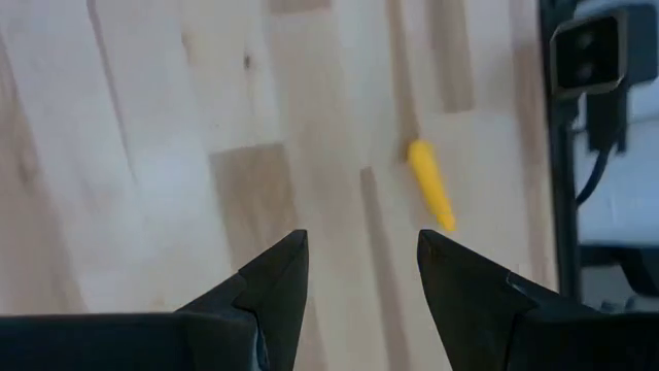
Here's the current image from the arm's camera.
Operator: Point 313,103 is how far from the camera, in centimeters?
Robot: About 20.4 centimetres.
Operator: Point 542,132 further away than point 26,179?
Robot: Yes.
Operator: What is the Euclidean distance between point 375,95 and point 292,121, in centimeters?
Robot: About 5.5 centimetres.
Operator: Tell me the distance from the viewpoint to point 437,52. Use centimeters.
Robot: About 21.4 centimetres.
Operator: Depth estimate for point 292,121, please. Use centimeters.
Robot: About 20.3 centimetres.
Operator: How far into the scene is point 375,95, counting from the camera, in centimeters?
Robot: About 21.0 centimetres.
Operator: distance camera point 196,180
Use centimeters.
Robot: About 19.8 centimetres.
